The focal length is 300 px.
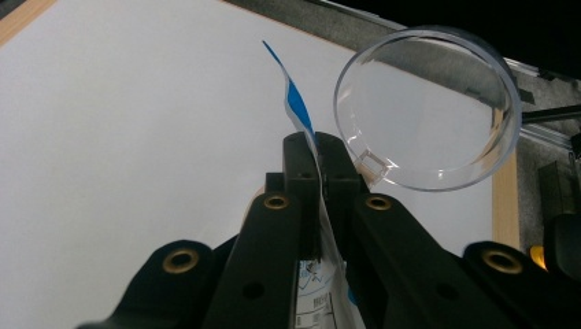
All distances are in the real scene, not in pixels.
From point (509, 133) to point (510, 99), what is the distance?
1.6 centimetres

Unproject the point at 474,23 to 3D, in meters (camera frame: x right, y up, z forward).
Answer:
(0.732, 0.557, 1.171)

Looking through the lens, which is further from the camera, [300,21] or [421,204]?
[300,21]

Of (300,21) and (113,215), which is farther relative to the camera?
(300,21)

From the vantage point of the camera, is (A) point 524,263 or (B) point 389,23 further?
(B) point 389,23

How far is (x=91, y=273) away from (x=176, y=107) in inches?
6.15

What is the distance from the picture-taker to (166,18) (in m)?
0.335

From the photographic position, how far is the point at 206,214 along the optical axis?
0.247 meters

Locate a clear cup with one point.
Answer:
(428,108)

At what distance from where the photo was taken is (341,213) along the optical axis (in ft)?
0.293

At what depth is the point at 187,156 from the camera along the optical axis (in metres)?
0.266

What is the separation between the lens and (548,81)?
1496mm

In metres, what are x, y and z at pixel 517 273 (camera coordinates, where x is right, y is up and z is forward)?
(0.046, -0.022, 0.059)

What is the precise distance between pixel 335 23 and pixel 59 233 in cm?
134.1

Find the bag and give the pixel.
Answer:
[311, 147]

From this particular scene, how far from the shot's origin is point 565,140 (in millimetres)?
1296

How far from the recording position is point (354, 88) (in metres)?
0.142

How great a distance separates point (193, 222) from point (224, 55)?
0.612 ft

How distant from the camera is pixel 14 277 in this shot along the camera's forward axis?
20.6 cm
